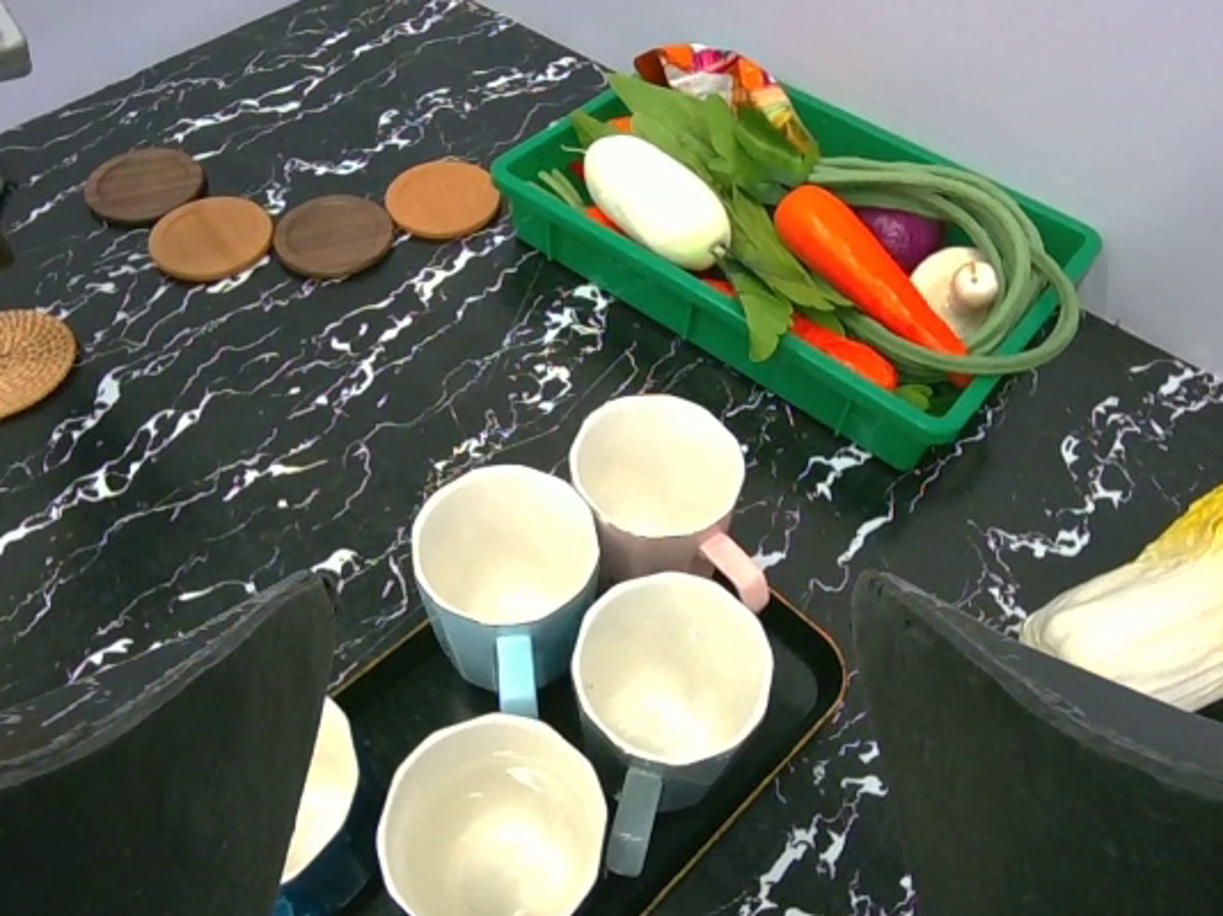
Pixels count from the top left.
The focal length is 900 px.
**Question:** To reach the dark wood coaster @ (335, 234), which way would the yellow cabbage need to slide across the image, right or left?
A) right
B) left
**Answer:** B

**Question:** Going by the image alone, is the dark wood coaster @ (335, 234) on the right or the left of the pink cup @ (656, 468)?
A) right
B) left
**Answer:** B

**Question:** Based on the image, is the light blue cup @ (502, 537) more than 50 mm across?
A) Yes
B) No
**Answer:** A

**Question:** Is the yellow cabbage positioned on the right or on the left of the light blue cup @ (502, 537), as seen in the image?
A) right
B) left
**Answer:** A

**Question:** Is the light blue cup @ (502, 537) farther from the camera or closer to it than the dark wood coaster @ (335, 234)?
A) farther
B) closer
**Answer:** B

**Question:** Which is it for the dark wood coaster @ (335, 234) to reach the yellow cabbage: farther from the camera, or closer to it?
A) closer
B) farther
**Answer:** A

